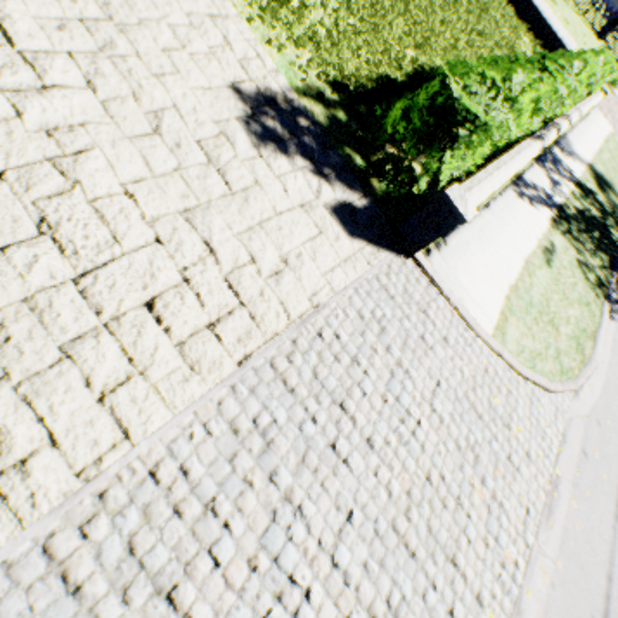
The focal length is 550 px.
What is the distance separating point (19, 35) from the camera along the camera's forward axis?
452 cm

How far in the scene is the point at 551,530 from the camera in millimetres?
6274

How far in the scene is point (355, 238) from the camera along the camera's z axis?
21.2 ft

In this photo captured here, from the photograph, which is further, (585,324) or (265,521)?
(585,324)

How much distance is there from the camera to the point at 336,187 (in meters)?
6.68

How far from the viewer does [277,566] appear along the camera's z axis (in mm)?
3897

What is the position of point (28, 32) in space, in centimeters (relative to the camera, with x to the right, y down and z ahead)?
(-238, -236, 459)

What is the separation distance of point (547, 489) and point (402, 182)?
4134 millimetres

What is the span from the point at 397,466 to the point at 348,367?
3.21ft

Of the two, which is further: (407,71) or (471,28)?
(471,28)

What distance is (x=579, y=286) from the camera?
10.6 m

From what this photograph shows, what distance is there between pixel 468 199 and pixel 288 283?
2589mm

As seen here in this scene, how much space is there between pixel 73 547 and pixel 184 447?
901 mm

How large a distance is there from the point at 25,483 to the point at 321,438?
7.36 feet

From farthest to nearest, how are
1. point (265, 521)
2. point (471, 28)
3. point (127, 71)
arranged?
point (471, 28), point (127, 71), point (265, 521)

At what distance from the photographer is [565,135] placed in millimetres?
16524

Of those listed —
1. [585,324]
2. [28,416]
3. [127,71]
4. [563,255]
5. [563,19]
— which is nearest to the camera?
[28,416]

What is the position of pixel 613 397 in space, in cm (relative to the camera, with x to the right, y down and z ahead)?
(520, 147, 945)

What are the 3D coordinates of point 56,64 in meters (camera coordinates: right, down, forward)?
(-2.15, -2.10, 4.63)

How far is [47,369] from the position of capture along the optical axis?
138 inches

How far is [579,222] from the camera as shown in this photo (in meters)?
12.8

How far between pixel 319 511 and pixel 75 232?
9.04 ft

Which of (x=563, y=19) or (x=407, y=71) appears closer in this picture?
(x=407, y=71)
